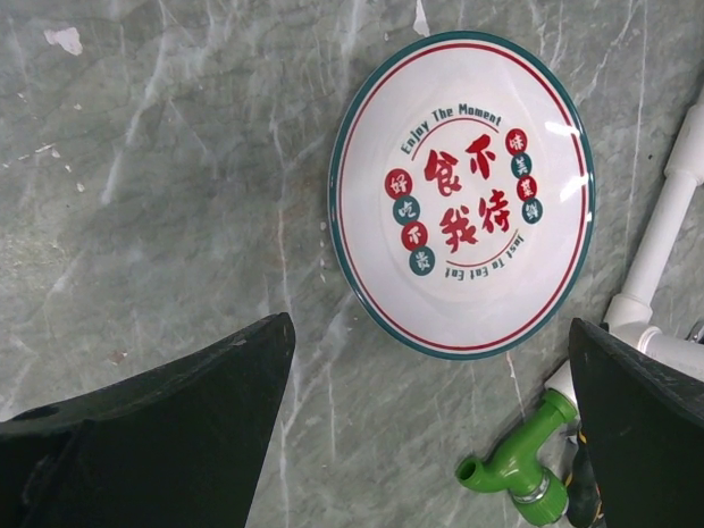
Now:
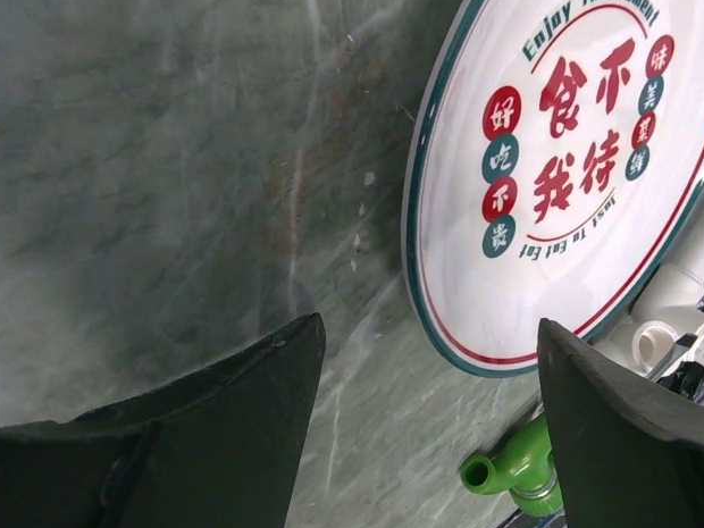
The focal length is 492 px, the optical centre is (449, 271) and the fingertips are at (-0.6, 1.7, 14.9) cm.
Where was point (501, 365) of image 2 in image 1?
[456, 350]
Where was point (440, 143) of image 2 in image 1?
[350, 198]
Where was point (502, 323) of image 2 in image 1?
[447, 322]
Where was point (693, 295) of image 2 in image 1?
[638, 313]
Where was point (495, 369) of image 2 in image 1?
[452, 353]
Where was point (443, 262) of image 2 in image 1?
[379, 276]
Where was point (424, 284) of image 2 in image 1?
[363, 289]
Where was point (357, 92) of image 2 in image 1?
[307, 181]
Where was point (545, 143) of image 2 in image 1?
[439, 200]
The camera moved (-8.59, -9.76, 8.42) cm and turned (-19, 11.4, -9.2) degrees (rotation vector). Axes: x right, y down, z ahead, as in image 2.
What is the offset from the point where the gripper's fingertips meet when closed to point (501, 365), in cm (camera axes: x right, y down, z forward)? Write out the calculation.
Same point in image 1: (456, 350)
Lens distortion: small
With the camera's turn undone = (456, 350) rotated by (19, -11.4, 9.2) degrees = (357, 177)
Shift in y = 177 - 365 = -188 px
Pixels from centre = 177 - 271 = -94 px
Depth = (focal length × move down - pixels from centre × move ahead) / shift = (492 × (-9.76) - (-94) × 8.42) / (-188) = (-4801.92 - (-791.48)) / (-188) = -4010.44 / (-188) = 21.3 cm
Right of the camera = (x - centre x) × depth / focal length = (501 - 449) × 21.3 / 492 = 2.3 cm
Down from the camera = (y - centre y) × depth / focal length = (365 - 271) × 21.3 / 492 = 4.1 cm
Offset = (right, down, depth) - fingertips = (2.3, 4.1, 21.3) - (-0.6, 1.7, 14.9) = (2.9, 2.4, 6.4) cm
Would closing now pinch that exact spot? no
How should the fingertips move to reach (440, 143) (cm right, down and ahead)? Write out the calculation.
Same point in image 1: (350, 198)
Lens distortion: small
With the camera's turn undone = (350, 198) rotated by (19, -11.4, 9.2) degrees = (253, -24)
Shift in x = 253 - 440 = -187 px
Pixels from centre = 253 - 449 = -196 px
Depth = (focal length × move right - pixels from centre × move ahead) / shift = (492 × (-8.59) - (-196) × 8.42) / (-187) = (-4226.28 - (-1650.32)) / (-187) = -2575.96 / (-187) = 13.8 cm
Right of the camera = (x - centre x) × depth / focal length = (440 - 449) × 13.8 / 492 = -0.3 cm
Down from the camera = (y - centre y) × depth / focal length = (143 - 271) × 13.8 / 492 = -3.6 cm
Offset = (right, down, depth) - fingertips = (-0.3, -3.6, 13.8) - (-0.6, 1.7, 14.9) = (0.3, -5.3, -1.1) cm
Would closing now pinch that exact spot? no
